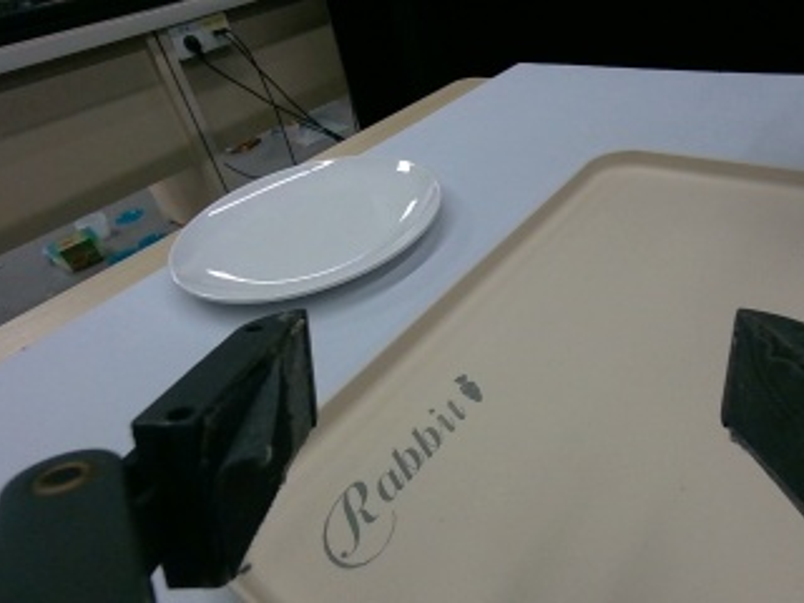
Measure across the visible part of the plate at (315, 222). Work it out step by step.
Physical size ≈ 19.7 cm
Edges: (171, 273), (438, 184)
Apparent size = √((438 - 171)² + (273 - 184)²) = 281 px
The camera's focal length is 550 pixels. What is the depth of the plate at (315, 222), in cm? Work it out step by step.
Depth = focal length · physical size / apparent size = 550 · 19.7 / 281 = 38.6 cm
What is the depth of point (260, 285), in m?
0.36
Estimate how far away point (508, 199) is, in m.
0.41
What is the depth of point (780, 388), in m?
0.08
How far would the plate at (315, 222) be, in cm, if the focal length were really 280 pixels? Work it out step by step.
Depth = focal length · physical size / apparent size = 280 · 19.7 / 281 = 19.6 cm
